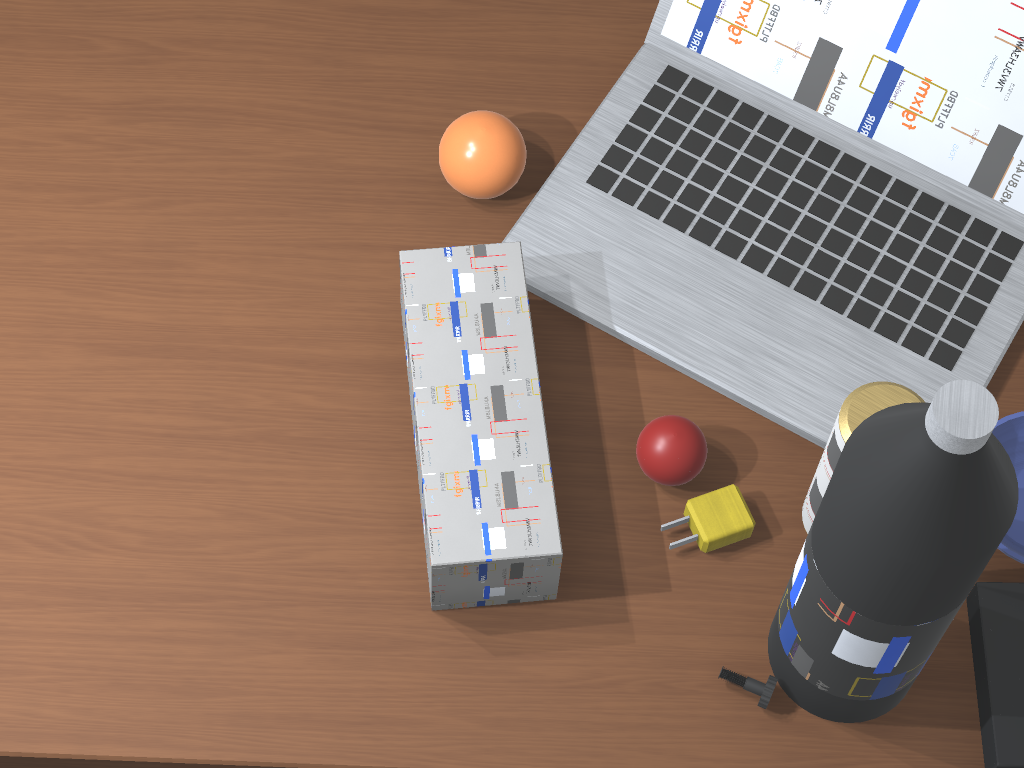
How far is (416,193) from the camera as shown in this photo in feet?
4.366

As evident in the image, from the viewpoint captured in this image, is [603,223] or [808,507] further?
[603,223]

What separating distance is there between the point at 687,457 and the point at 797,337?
12.6 cm

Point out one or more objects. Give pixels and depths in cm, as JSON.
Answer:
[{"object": "plug", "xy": [715, 519], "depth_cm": 120.9}, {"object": "ball", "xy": [671, 450], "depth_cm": 120.5}]

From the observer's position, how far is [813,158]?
4.393 feet

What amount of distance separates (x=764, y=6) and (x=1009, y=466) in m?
0.461

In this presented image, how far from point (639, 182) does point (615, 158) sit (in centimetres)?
2.3

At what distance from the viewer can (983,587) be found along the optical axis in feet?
3.887

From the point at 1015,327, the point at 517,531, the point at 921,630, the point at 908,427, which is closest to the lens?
the point at 908,427

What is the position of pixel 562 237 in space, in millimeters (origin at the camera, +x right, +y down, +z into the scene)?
(32, -94, 1305)

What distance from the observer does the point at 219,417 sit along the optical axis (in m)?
1.250

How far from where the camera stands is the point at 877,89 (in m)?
1.322

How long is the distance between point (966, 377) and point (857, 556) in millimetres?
310

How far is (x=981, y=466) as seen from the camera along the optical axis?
0.940 meters

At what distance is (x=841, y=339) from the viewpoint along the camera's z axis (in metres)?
1.277

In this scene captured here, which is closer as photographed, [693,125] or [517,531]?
[517,531]

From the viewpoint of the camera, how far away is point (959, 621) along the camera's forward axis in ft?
3.951

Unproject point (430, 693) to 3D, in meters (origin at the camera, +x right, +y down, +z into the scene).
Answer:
(-0.047, 0.178, 1.172)
